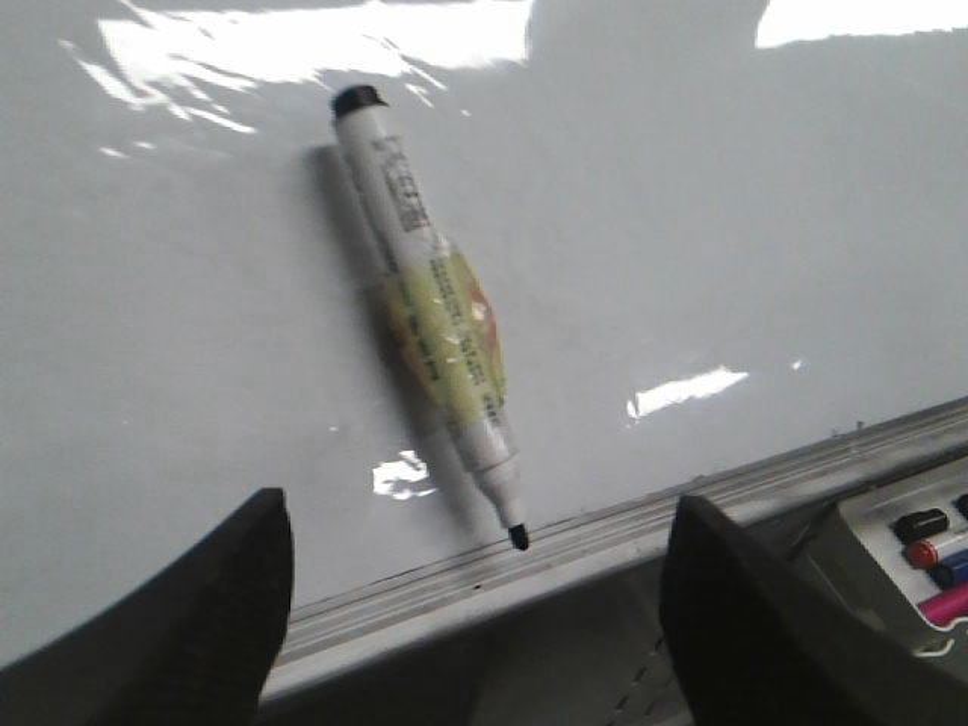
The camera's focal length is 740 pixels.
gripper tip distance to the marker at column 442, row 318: 8 cm
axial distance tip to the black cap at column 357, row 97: 10 cm
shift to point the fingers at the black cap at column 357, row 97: left 3 cm and up 6 cm
